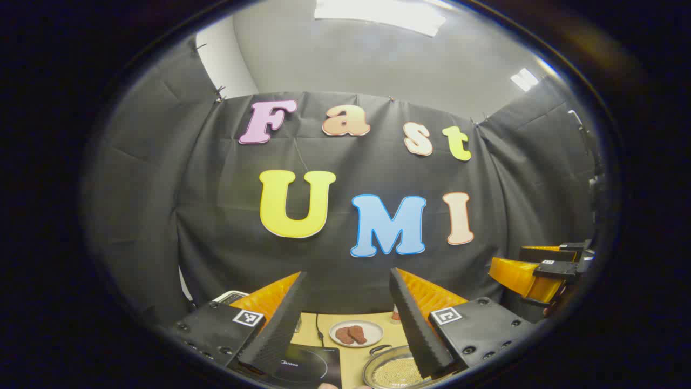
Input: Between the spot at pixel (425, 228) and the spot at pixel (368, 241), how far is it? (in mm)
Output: Just about 271 millimeters.
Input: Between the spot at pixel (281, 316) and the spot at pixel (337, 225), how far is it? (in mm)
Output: Just about 636 millimeters.
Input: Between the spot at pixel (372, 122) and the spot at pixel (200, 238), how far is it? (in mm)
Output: Just about 1148 millimeters.
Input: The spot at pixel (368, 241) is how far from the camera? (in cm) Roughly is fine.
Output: Looks like 70 centimeters.
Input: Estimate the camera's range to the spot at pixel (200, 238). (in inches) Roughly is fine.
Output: I'd say 24 inches.
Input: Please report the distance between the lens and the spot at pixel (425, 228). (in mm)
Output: Maybe 709 millimeters.
